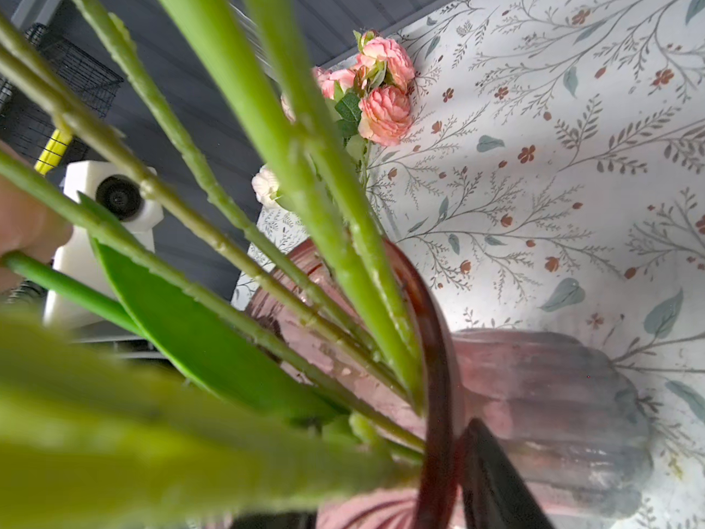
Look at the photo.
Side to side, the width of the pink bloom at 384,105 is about 60 mm.
